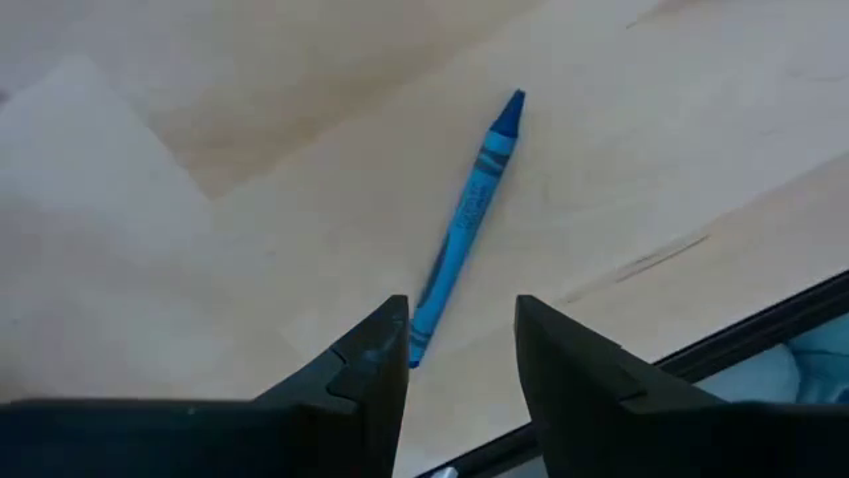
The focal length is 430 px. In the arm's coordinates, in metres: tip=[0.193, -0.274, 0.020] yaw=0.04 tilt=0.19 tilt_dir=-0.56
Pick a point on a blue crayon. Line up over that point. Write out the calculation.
Blue crayon: pixel (467, 219)
Where the gripper would land: (445, 263)
Gap right in the picture ≈ 0.007 m
Gap up in the picture ≈ 0.015 m
Picture right, in the arm's axes = (cos(yaw), sin(yaw)) = (cos(0.04), sin(0.04)) = (0.999, 0.040)
Picture up, in the arm's axes = (-sin(yaw), cos(yaw)) = (-0.040, 0.999)
Move = gap right × picture right + gap up × picture up = 0.007 × (0.999, 0.040) + 0.015 × (-0.040, 0.999) = (0.006, 0.015) m
Goal = tip + move = (0.193, -0.274) + (0.006, 0.015) = (0.199, -0.259) m
Length of the move = √(0.006² + 0.015²) = 0.016 m
Lined up before moving (within 0.02 m)? 0.016 < 0.02, so yes
